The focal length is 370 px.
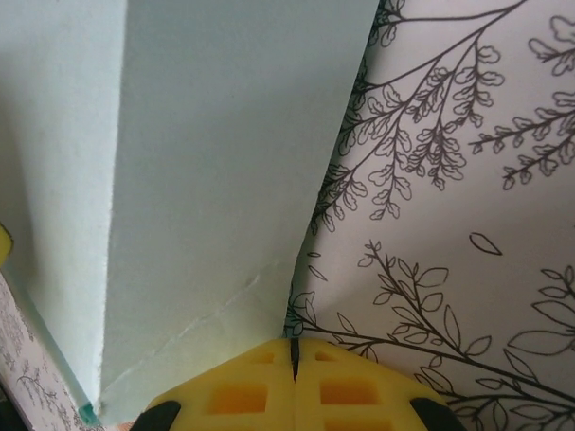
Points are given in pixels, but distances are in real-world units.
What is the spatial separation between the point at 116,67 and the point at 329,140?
0.039 meters

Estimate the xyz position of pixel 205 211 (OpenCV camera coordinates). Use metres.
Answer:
(-0.014, -0.001, 0.064)

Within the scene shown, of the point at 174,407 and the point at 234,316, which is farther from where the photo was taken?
the point at 234,316

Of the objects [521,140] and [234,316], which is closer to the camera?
[521,140]

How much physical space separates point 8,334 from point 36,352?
0.258 ft

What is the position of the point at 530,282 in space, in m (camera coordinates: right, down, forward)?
(0.040, 0.011, 0.060)

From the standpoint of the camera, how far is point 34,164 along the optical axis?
77mm

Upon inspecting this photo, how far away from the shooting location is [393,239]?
0.074 meters

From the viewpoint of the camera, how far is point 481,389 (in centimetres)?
6.7

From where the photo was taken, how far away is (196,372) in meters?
0.083

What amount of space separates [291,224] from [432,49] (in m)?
0.042

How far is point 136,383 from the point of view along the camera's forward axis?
7.5 centimetres

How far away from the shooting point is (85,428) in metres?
0.212

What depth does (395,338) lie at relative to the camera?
77 mm

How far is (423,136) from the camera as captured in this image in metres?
0.068

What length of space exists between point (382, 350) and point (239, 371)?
31mm

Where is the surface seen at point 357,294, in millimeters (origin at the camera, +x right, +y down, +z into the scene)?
(15, 17, 81)

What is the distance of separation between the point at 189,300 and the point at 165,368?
0.018 metres

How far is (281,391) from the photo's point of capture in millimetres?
65

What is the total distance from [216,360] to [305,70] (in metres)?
0.066

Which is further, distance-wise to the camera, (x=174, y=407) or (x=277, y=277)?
(x=277, y=277)
